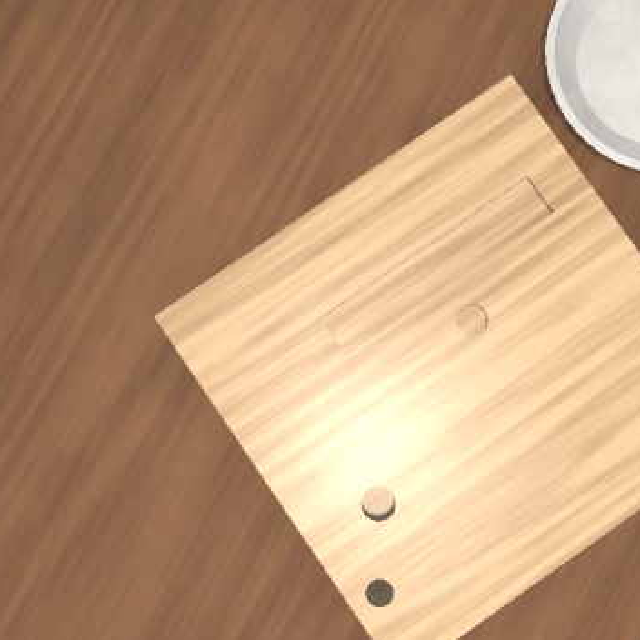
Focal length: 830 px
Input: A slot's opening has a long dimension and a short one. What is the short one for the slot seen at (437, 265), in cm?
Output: 2
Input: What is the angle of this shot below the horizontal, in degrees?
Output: 85
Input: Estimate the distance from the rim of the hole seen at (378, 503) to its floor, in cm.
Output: 2
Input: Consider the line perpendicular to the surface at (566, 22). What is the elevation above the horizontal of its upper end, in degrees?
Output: 47
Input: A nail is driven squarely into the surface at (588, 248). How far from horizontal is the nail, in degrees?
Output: 90
